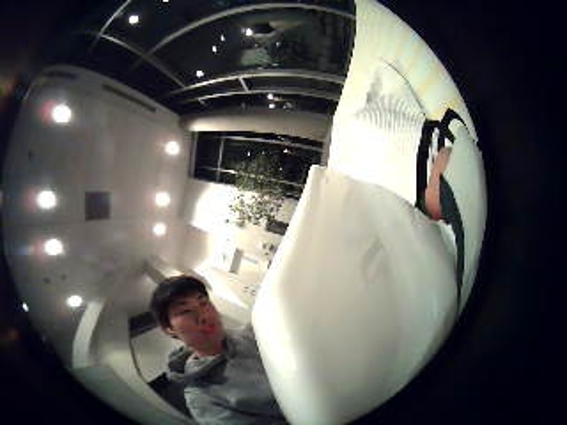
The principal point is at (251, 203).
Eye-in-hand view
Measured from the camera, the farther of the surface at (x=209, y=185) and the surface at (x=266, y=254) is the surface at (x=209, y=185).
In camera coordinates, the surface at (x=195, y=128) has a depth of 3.39 meters.
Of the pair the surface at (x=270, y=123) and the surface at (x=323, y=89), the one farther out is the surface at (x=270, y=123).
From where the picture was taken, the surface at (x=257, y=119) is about 2.62 meters away.
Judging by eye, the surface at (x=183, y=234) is 4.54 meters from the camera.
